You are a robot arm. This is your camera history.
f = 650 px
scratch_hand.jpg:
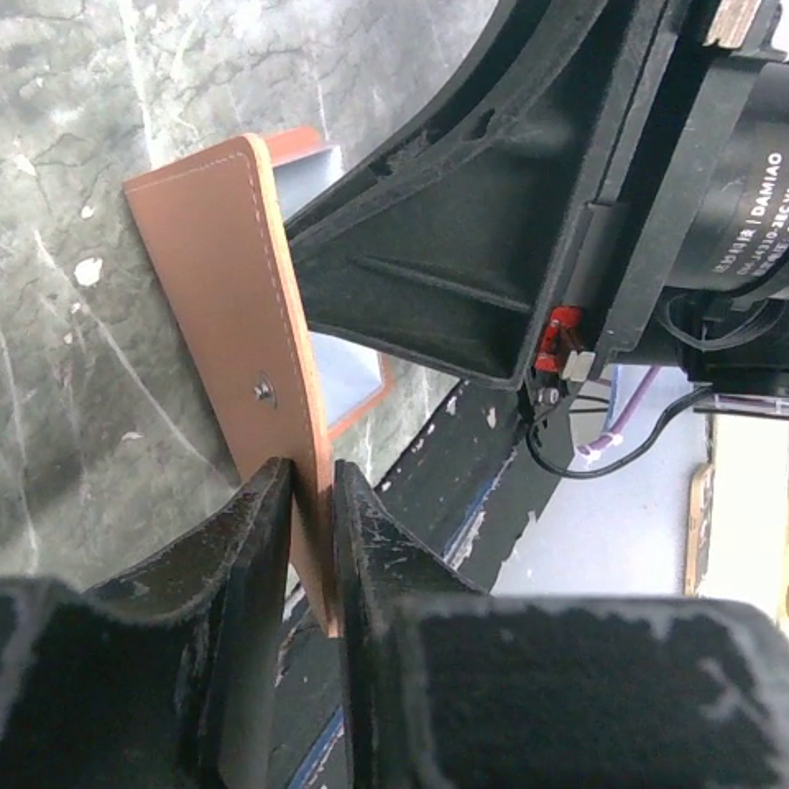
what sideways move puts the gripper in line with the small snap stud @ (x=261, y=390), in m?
0.019 meters to the left.
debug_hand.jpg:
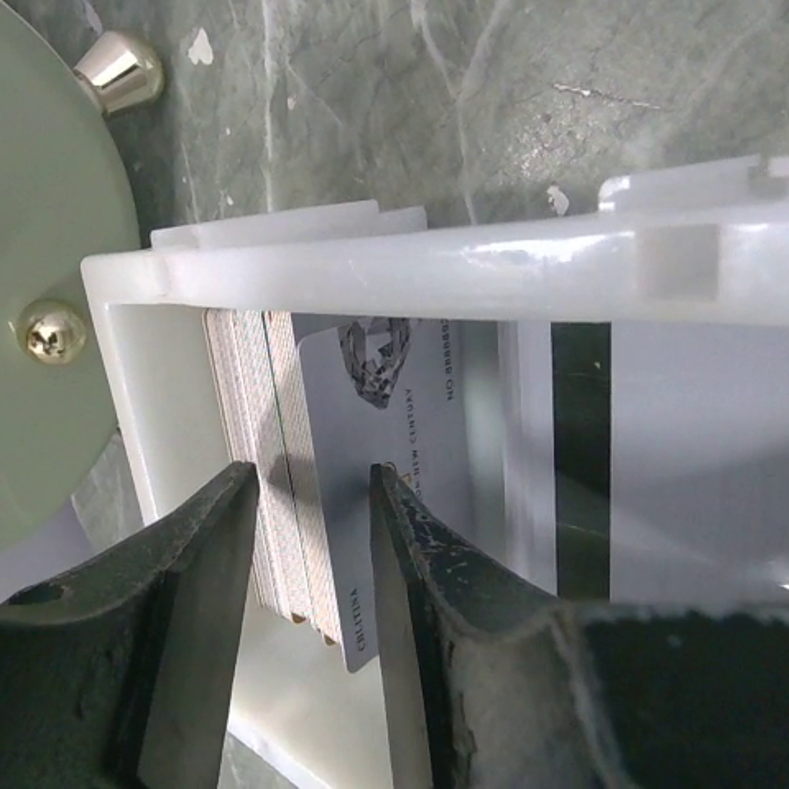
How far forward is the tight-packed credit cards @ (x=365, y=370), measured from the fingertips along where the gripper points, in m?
0.010 meters.
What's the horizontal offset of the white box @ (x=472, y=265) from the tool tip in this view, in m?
0.016 meters to the right.
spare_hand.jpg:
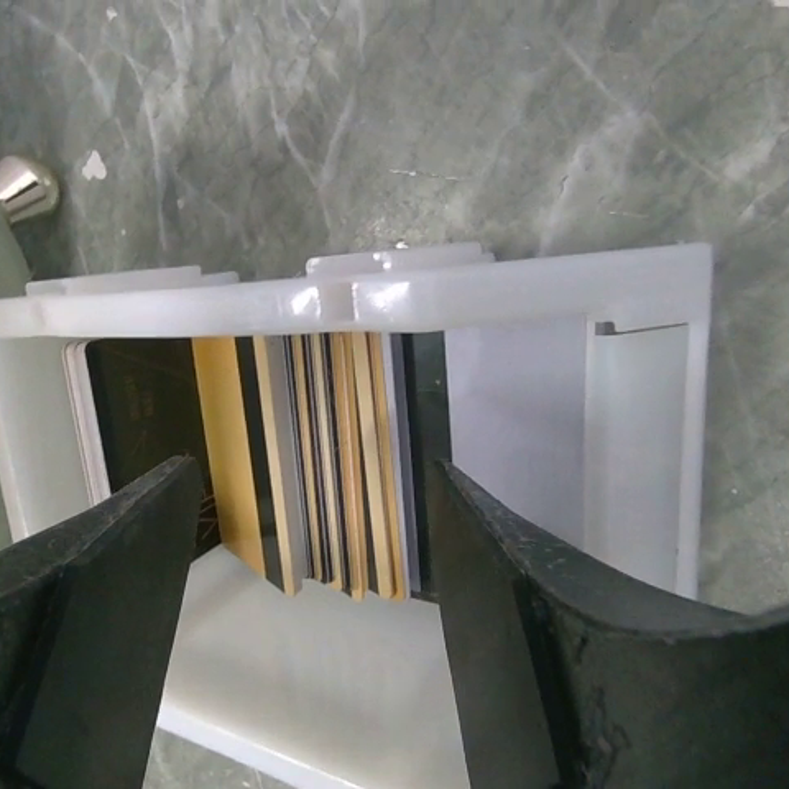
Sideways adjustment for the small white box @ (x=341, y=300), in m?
0.001 meters to the left.
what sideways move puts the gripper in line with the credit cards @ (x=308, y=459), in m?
0.011 meters to the left.
